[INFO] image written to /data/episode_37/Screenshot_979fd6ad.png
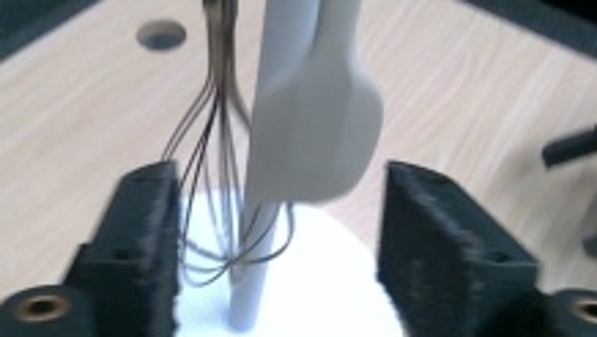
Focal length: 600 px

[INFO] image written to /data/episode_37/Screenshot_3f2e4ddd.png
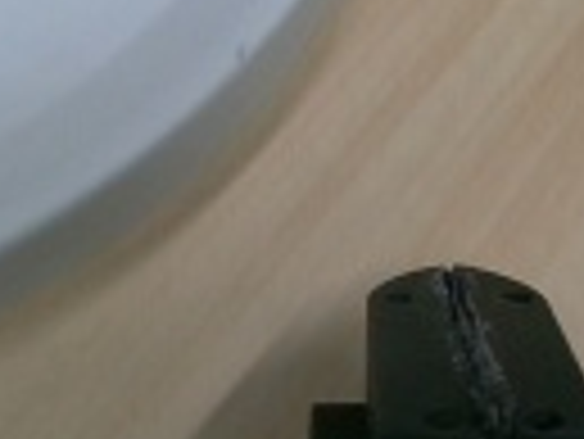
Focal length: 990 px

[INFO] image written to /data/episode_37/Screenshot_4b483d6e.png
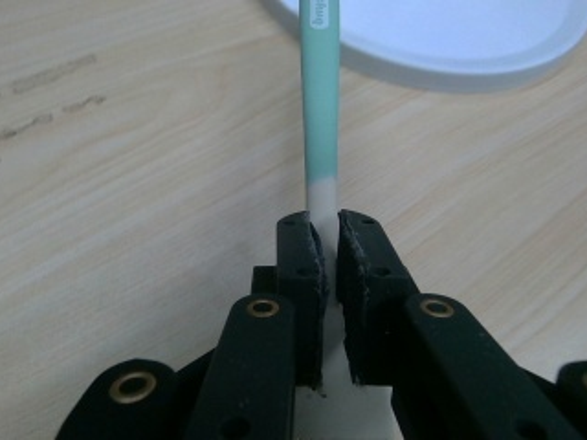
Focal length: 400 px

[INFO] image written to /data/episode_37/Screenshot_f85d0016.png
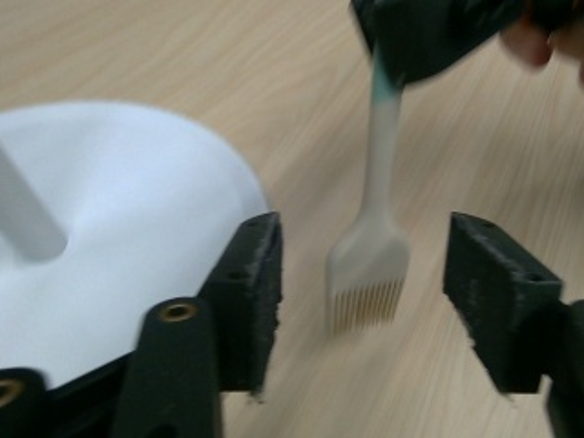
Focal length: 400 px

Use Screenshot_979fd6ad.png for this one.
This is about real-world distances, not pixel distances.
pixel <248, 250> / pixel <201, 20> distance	35.2cm
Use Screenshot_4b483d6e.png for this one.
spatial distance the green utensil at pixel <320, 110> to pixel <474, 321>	6.3cm
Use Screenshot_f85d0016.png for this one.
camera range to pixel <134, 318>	17.5cm
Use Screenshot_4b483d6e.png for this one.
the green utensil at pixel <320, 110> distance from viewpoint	10.5cm
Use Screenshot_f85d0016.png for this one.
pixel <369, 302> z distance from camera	14.6cm
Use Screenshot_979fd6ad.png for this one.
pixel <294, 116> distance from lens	23.2cm
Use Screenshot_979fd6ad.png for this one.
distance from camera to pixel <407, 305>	9.7cm
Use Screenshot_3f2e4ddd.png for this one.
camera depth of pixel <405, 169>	12.5cm
